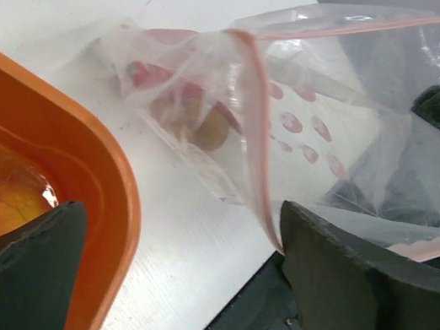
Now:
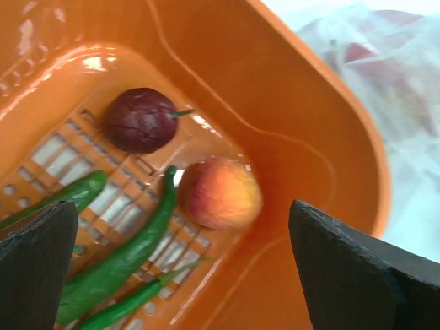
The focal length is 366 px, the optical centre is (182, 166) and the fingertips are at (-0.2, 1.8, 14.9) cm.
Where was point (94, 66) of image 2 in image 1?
out of view
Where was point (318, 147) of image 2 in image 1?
[83, 161]
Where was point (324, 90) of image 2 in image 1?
[67, 117]
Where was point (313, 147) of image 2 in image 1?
[80, 161]
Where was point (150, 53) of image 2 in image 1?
out of view
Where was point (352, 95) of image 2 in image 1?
[96, 121]
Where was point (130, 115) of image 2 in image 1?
out of view
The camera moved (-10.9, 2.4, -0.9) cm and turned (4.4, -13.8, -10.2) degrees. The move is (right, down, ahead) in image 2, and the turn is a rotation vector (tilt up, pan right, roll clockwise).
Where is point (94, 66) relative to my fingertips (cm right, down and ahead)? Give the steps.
Match in image 1: out of view, so can't triangulate
Estimated depth ≈ 34.0 cm
Right of the camera = (x - centre x) × depth / focal length = (94 - 182) × 34.0 / 366 = -8.2 cm
Down from the camera = (y - centre y) × depth / focal length = (66 - 166) × 34.0 / 366 = -9.3 cm
Offset = (right, down, depth) - fingertips = (-8.2, -9.3, 34.0) - (-0.2, 1.8, 14.9) = (-8.0, -11.1, 19.1) cm
Between the fingers? no
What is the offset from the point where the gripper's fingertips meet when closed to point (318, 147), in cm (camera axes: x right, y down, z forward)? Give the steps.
Match in image 1: (83, 161)
Lens distortion: small
With the camera's turn undone = (83, 161) rotated by (-4.4, 13.8, 10.2) degrees = (173, 180)
Parallax in x = 173 - 318 = -145 px
Pixels from centre = 173 - 182 = -9 px
Depth = (focal length × move right - pixels from centre × move ahead) / parallax = (366 × (-10.9) - (-9) × (-0.9)) / (-145) = (-3989.4 - 8.1) / (-145) = -3997.5 / (-145) = 27.6 cm
Right of the camera = (x - centre x) × depth / focal length = (318 - 182) × 27.6 / 366 = 10.3 cm
Down from the camera = (y - centre y) × depth / focal length = (147 - 166) × 27.6 / 366 = -1.4 cm
Offset = (right, down, depth) - fingertips = (10.3, -1.4, 27.6) - (-0.2, 1.8, 14.9) = (10.5, -3.2, 12.7) cm
Between the fingers? no
